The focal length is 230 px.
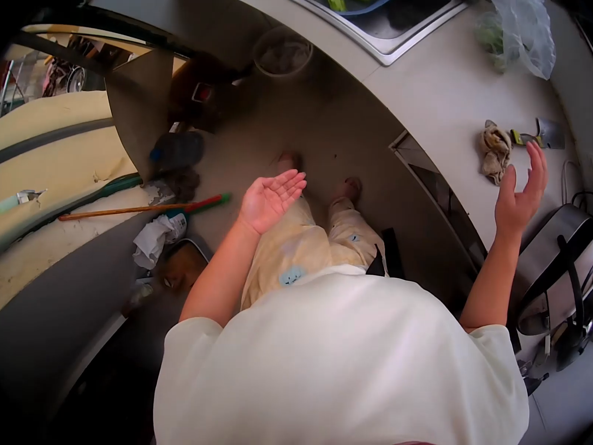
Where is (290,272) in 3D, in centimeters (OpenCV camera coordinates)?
(-1.1, 8.7, 39.6)

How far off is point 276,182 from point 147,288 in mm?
1784

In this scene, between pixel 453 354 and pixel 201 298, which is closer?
pixel 453 354

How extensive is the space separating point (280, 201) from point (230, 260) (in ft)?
0.494

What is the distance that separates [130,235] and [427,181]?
1.588 m

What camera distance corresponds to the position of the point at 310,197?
1.232 m

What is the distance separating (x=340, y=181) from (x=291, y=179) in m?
0.777

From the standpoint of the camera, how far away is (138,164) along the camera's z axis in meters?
0.952

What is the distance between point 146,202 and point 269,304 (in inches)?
47.34

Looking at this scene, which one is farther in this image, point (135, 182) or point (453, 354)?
point (135, 182)

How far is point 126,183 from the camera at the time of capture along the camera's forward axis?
0.973m

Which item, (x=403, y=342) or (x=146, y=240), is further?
(x=146, y=240)

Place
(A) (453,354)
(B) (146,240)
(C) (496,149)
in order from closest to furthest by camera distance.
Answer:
(A) (453,354) → (C) (496,149) → (B) (146,240)

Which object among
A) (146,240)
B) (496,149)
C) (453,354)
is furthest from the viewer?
(146,240)

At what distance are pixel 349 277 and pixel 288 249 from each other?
21.3cm

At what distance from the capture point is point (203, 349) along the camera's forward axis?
0.192 meters

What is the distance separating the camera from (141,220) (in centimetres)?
100.7

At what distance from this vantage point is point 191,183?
127.5cm

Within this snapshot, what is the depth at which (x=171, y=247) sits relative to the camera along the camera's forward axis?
53.74 inches

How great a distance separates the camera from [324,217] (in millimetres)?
1247

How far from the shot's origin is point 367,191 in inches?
45.61

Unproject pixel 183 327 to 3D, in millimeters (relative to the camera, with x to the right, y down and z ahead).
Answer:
(-152, 137, 252)

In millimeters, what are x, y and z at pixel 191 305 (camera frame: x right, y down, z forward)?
(-167, 129, 316)
